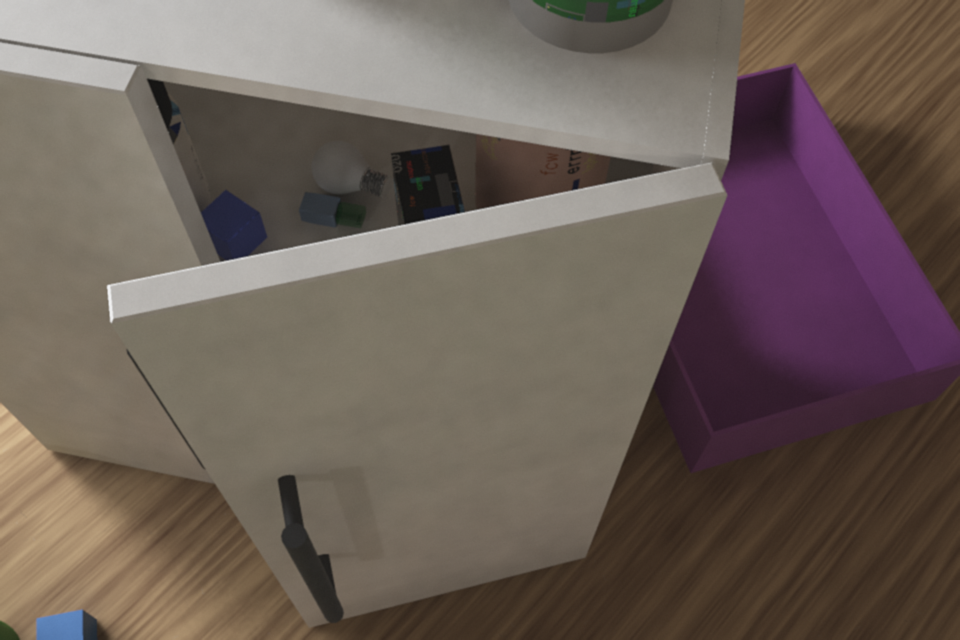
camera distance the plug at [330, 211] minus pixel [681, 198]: 9.6 inches
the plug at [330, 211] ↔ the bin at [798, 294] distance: 17.1 inches
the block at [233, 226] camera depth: 21.7 inches
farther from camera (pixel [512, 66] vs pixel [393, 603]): pixel [393, 603]
